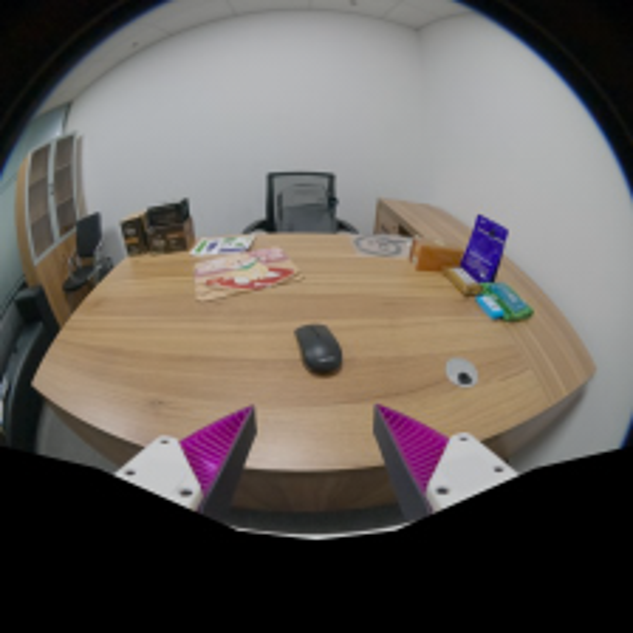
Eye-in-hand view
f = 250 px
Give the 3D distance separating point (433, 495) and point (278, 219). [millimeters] 1436 mm
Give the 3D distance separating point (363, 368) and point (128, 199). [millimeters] 2444 mm
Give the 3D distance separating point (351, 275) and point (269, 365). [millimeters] 334 mm
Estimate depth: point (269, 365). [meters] 0.374 m
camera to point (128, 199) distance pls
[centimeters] 155.7 cm
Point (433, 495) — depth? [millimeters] 60 mm
